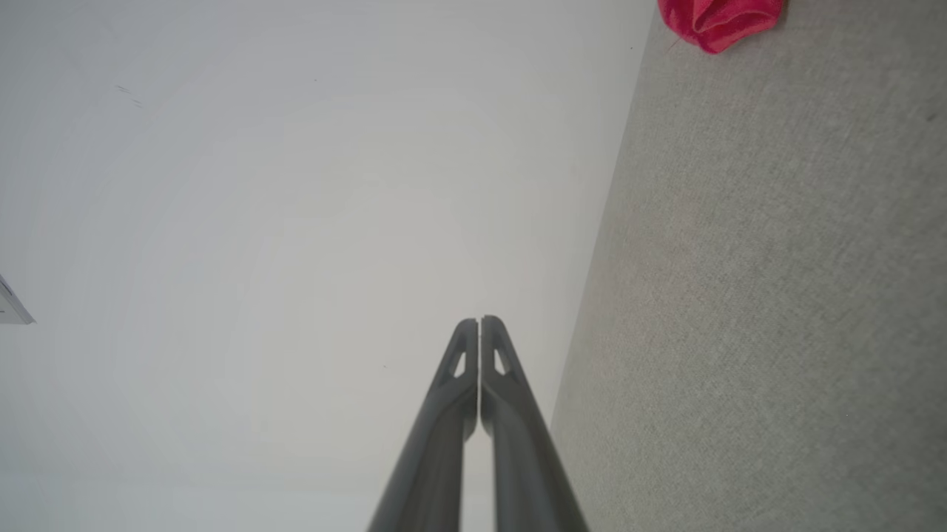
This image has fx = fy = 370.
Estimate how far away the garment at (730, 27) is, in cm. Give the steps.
True span ≈ 4.9 cm
Edge pixels: (667, 27), (772, 27)
Span in the image = 772 - 667 = 105 px
Distance from the camera = focal length * true span / span in the image = 370 * 4.9 / 105 = 17.3 cm
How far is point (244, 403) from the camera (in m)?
0.63
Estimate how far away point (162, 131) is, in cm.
44.7
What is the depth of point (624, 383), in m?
0.31
